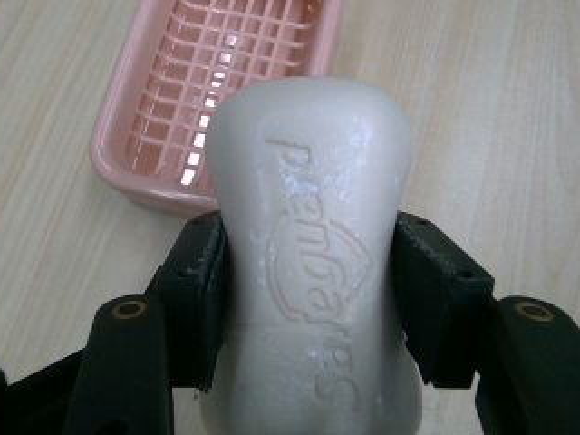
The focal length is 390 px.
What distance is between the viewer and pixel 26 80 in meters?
0.19

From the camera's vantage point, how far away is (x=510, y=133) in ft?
0.61

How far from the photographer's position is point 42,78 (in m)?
0.19

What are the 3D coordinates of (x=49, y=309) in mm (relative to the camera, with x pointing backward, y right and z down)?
(-170, -108, 41)

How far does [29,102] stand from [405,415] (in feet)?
0.70

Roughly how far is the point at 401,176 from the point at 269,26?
0.13m

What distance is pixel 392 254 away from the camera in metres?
0.09

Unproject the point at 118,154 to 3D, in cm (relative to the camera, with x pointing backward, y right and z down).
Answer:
(-15.8, -7.0, -2.6)

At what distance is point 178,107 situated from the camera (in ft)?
0.57

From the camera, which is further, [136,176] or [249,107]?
[136,176]

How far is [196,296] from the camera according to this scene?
0.219ft

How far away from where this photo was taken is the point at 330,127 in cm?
7.9

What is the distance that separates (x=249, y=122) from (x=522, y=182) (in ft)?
0.50

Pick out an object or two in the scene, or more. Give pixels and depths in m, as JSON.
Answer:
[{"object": "pink plastic slotted soap dish", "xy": [205, 86], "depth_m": 0.178}]

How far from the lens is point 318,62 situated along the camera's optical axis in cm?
15.8

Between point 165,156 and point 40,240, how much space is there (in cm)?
7.2

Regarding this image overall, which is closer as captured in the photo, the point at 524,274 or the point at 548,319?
the point at 548,319

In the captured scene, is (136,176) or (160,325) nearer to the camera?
(160,325)
